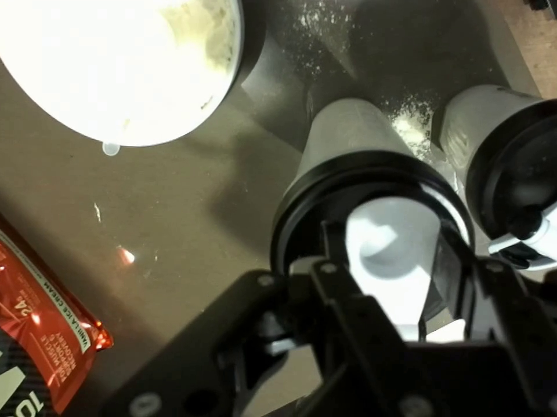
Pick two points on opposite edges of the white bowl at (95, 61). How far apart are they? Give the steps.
Physical size ≈ 15.0 cm
Edges: (10, 73), (236, 73)
Size in the image = 236 - 10 = 226 px
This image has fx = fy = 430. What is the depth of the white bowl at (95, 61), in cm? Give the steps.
Depth = focal length · physical size / size in the image = 430 · 15.0 / 226 = 28.5 cm
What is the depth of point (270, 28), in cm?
33.3
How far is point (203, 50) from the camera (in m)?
0.279
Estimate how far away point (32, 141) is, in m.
0.378
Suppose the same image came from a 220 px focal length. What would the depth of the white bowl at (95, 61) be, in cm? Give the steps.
Depth = focal length · physical size / size in the image = 220 · 15.0 / 226 = 14.6 cm
